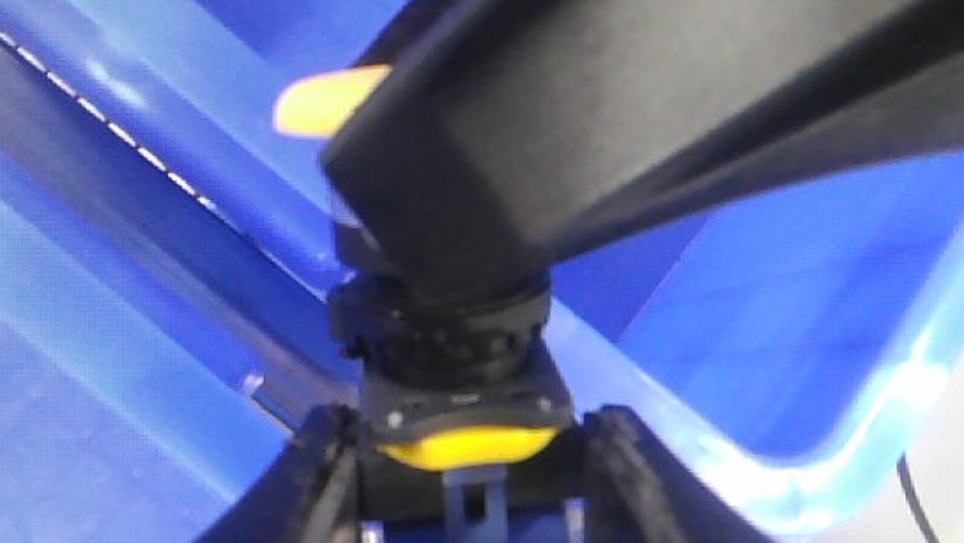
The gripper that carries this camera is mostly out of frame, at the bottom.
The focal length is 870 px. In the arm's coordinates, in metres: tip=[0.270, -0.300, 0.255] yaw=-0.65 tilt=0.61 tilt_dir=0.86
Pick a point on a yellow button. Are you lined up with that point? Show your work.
Yellow button: at (466, 446)
Going straight down, the gripper lands at: (463, 520)
Gap right in the image ≈ 0.000 m
Gap up in the image ≈ 0.009 m
Image right, in the arm's axes = (cos(yaw), sin(yaw)) = (cos(-0.65), sin(-0.65)) = (0.796, -0.605)
Image up, in the arm's axes = (-sin(yaw), cos(yaw)) = (0.605, 0.796)
Move = gap right × image right + gap up × image up = 0.000 × (0.796, -0.605) + 0.009 × (0.605, 0.796) = (0.005, 0.007) m
Goal = tip + move = (0.270, -0.300) + (0.005, 0.007) = (0.275, -0.293) m
Distance to move = √(0.005² + 0.007²) = 0.009 m
Lined up (within 0.02 m)? 0.009 < 0.02, so yes
